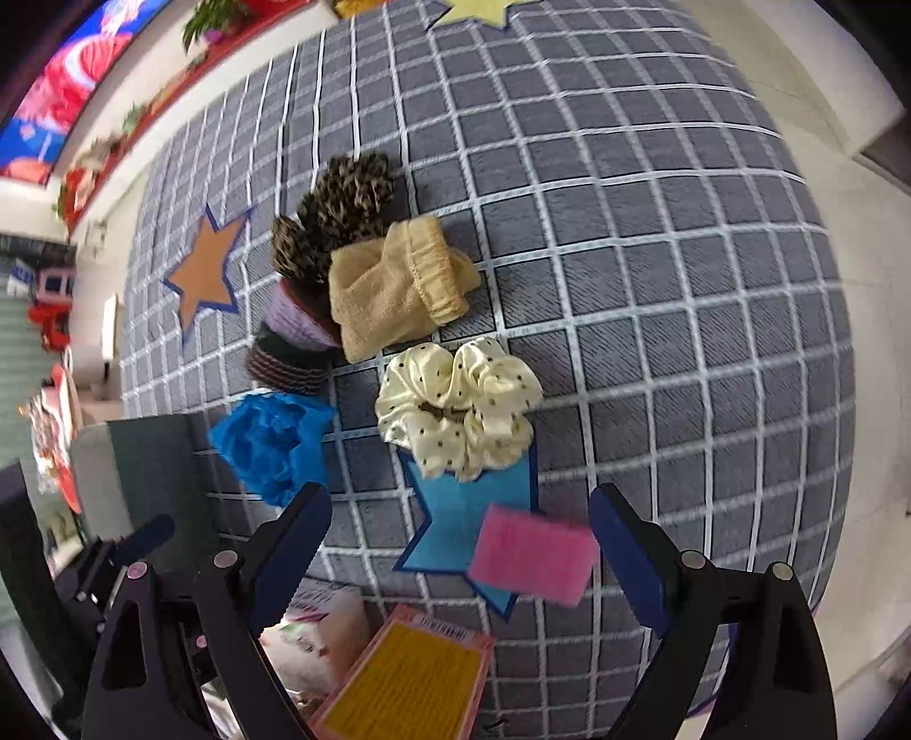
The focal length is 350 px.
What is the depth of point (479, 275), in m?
0.203
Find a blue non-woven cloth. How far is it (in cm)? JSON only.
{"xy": [270, 440], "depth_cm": 19.7}
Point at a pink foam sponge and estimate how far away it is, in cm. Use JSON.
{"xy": [523, 553], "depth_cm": 18.2}
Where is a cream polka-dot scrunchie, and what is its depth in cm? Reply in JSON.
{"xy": [450, 409], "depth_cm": 18.9}
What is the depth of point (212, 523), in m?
0.272
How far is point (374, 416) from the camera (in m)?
0.223
